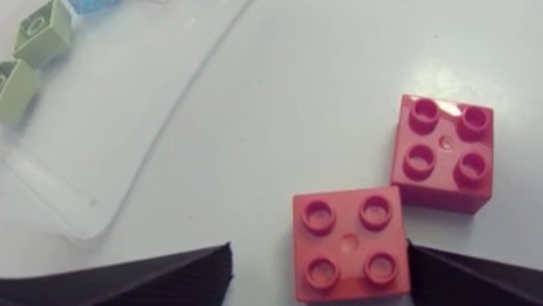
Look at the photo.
Q: Point column 265, row 121 is how far from the red four-stud duplo brick at column 346, row 245? Use cm.
A: Approx. 6 centimetres.
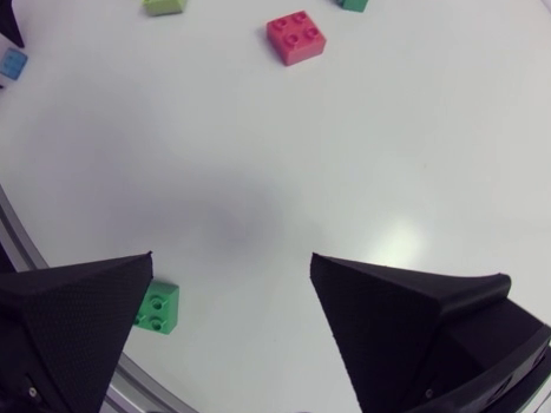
Q: Point column 341, row 348 is how far from point column 161, row 238? Use cm.
A: Approx. 18 centimetres.
